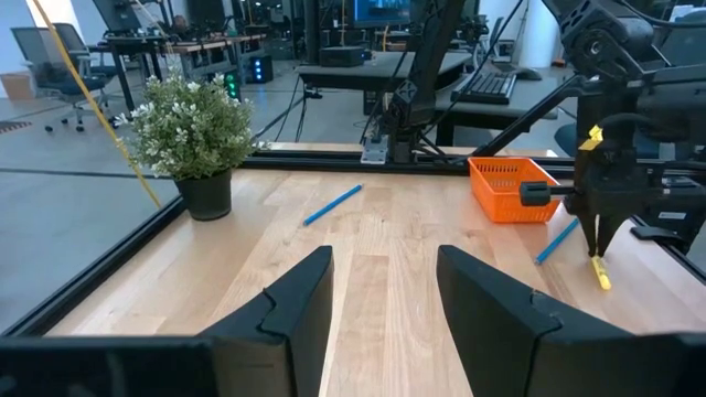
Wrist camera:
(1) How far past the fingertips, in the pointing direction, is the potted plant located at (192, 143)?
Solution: 14.5 inches
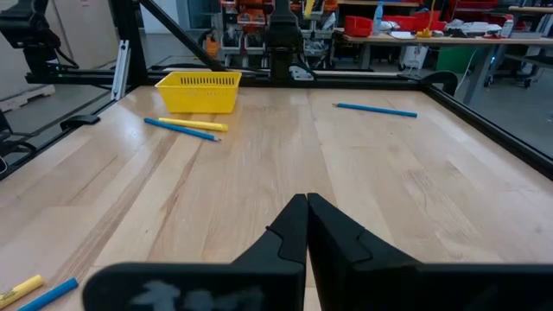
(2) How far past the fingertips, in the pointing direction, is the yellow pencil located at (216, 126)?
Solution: 14.6 inches
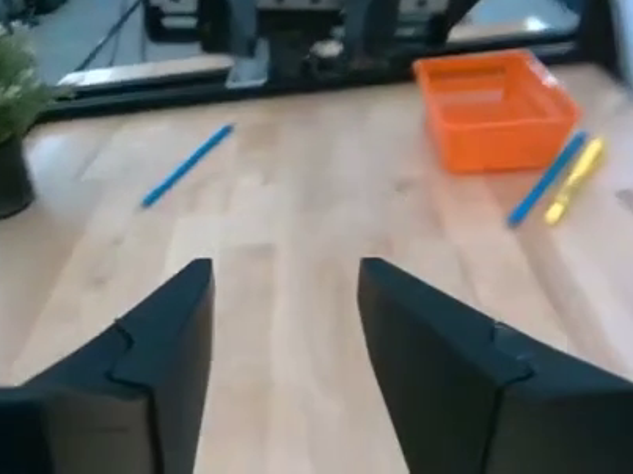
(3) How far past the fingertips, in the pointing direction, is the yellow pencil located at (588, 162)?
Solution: 13.0 inches
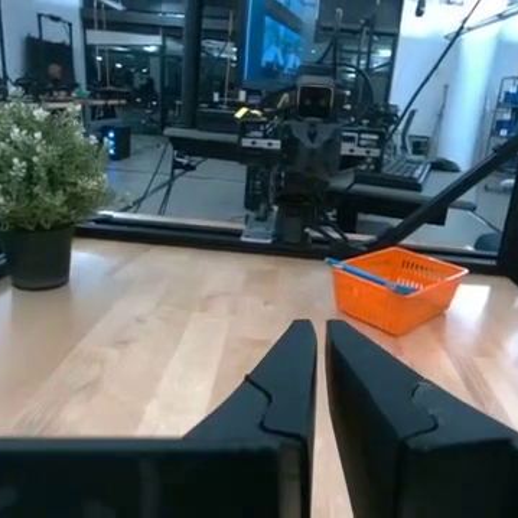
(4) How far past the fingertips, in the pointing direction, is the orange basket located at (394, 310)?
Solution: 14.7 inches
